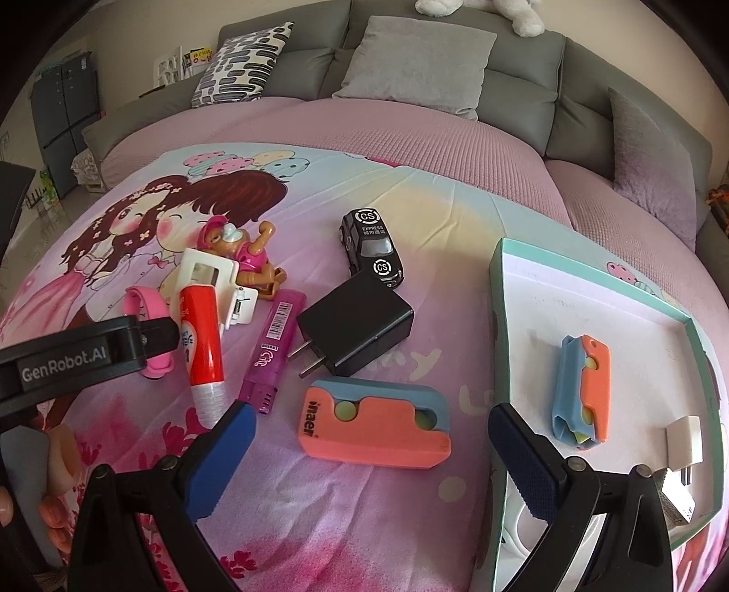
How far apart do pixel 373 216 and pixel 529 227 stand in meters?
0.177

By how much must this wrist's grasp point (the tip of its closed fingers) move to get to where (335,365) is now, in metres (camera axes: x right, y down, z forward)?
(-0.017, -0.016, 0.002)

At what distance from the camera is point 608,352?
13.5 cm

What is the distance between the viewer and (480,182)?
33.8 centimetres

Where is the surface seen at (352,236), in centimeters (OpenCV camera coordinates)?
(-1.1, -5.9, 18.7)

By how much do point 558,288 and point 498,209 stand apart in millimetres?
116

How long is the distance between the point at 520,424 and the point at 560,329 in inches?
4.96

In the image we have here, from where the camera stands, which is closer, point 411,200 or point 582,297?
point 582,297

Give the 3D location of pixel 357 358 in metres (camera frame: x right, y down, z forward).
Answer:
(-0.006, 0.018, 0.140)

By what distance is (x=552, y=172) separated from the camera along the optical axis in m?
0.549

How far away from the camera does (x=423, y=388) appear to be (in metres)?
0.134

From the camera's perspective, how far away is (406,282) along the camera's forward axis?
0.191 metres

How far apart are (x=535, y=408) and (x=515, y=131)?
837 mm

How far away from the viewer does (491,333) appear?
0.172 meters

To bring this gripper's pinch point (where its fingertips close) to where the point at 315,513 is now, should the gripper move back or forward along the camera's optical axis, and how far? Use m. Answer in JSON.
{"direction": "back", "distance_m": 0.023}

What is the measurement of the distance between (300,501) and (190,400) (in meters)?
0.082

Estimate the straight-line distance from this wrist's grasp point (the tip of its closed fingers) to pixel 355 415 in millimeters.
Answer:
12

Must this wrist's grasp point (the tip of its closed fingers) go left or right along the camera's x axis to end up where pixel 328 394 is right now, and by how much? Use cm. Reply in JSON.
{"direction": "left", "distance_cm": 2.0}

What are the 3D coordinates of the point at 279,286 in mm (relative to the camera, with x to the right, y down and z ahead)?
(-61, -24, 180)

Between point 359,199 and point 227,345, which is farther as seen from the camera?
point 359,199

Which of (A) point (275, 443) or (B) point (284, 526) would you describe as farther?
(A) point (275, 443)

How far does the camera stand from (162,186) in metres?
0.260

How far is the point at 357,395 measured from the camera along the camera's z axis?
0.128 metres

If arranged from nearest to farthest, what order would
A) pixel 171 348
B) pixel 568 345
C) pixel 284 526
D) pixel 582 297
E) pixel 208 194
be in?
pixel 284 526
pixel 171 348
pixel 568 345
pixel 582 297
pixel 208 194

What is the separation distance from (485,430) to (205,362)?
0.489 feet

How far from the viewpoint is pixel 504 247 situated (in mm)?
185

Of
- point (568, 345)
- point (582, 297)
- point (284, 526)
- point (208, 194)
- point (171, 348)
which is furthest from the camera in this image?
point (208, 194)
